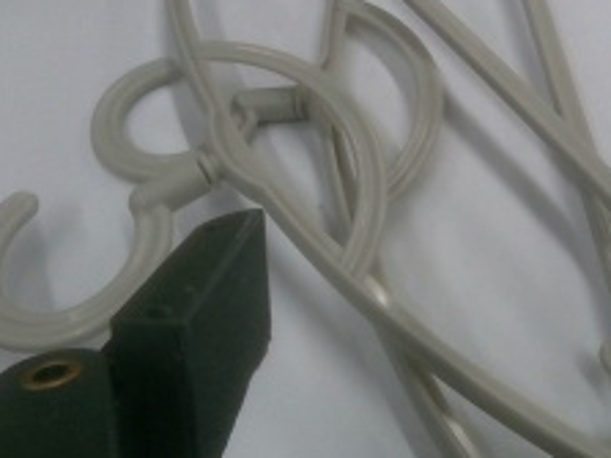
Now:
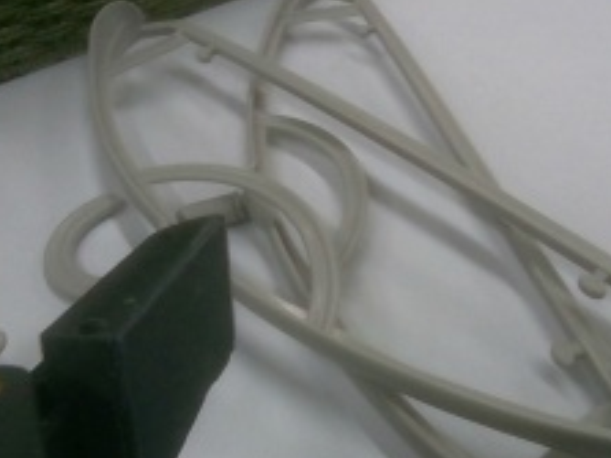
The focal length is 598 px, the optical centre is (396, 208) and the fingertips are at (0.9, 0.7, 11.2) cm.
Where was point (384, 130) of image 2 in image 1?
[475, 47]
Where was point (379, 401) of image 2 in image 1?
[401, 368]
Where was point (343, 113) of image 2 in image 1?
[433, 17]
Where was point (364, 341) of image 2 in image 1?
[398, 293]
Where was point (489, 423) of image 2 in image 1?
[507, 424]
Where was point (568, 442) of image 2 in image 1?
out of view
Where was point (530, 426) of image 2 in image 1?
[554, 440]
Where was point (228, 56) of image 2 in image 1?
out of view
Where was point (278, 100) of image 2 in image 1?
out of view
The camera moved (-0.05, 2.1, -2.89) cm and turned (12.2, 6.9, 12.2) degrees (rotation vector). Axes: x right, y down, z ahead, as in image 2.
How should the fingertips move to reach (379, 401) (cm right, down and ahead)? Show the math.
In image 1: (401, 368)
Lens distortion: small
Without the rotation = (401, 368) rotated by (-12.2, -6.9, -12.2) degrees = (378, 518)
Shift in y = 518 - 401 = 117 px
Pixels from centre = 518 - 208 = 310 px
Depth = (focal length × move down - pixels from centre × move ahead) / shift = (598 × 2.1 - 310 × (-2.89)) / 117 = (1255.8 - (-895.9)) / 117 = 2151.7 / 117 = 18.4 cm
Right of the camera = (x - centre x) × depth / focal length = (379 - 396) × 18.4 / 598 = -0.5 cm
Down from the camera = (y - centre y) × depth / focal length = (401 - 208) × 18.4 / 598 = 5.9 cm
From the fingertips = (right, down, depth) - fingertips = (-0.5, 5.9, 18.4) - (0.9, 0.7, 11.2) = (-1.4, 5.2, 7.2) cm
Between the fingers? no
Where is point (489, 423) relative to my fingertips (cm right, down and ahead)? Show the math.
In image 1: (507, 424)
Lens distortion: small
Without the rotation = (507, 424) rotated by (-12.2, -6.9, -12.2) degrees = (502, 551)
Shift in y = 551 - 423 = 128 px
Pixels from centre = 551 - 208 = 343 px
Depth = (focal length × move down - pixels from centre × move ahead) / shift = (598 × 2.1 - 343 × (-2.89)) / 128 = (1255.8 - (-991.27)) / 128 = 2247.07 / 128 = 17.6 cm
Right of the camera = (x - centre x) × depth / focal length = (489 - 396) × 17.6 / 598 = 2.7 cm
Down from the camera = (y - centre y) × depth / focal length = (423 - 208) × 17.6 / 598 = 6.3 cm
From the fingertips = (right, down, depth) - fingertips = (2.7, 6.3, 17.6) - (0.9, 0.7, 11.2) = (1.8, 5.6, 6.4) cm
Between the fingers? no
